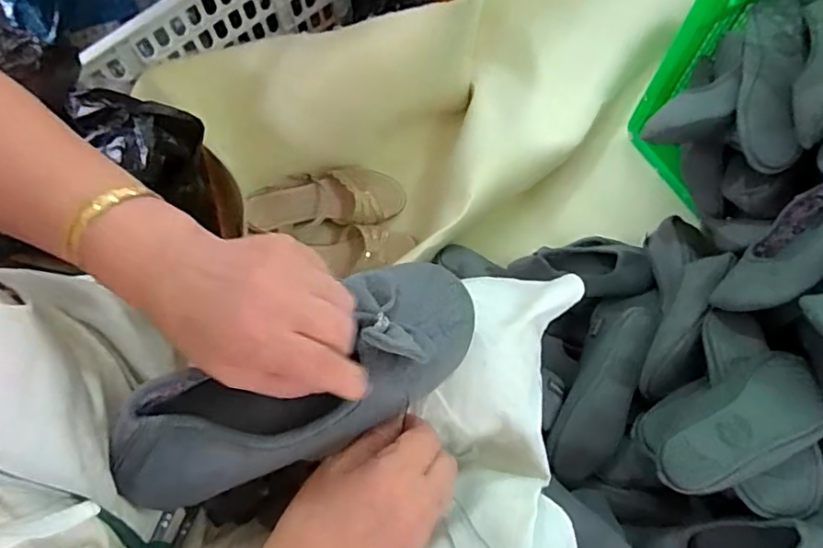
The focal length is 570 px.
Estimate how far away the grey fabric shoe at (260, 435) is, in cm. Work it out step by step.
Edges: (116, 484), (470, 296)
True span across the line of sight ≈ 25.2 cm
Span in pixels = √((470 - 116)² + (484 - 296)²) = 401 px
Depth = focal length · true span / span in pixels = 570 · 25.2 / 401 = 35.8 cm
